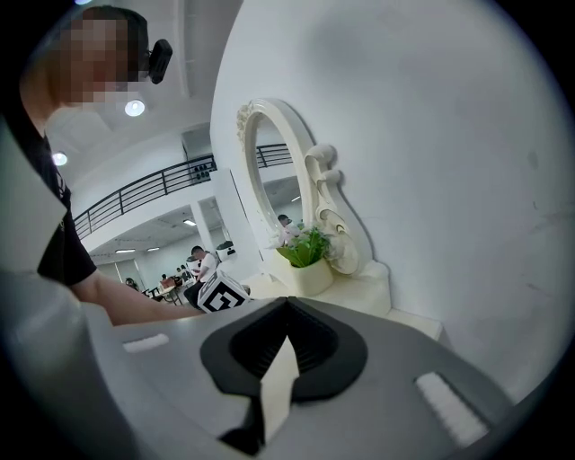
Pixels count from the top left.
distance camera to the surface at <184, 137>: 360 cm
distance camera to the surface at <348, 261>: 32 cm
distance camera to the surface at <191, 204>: 315 cm
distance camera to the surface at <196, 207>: 319 cm
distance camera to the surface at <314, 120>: 29 cm
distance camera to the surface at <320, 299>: 30 cm
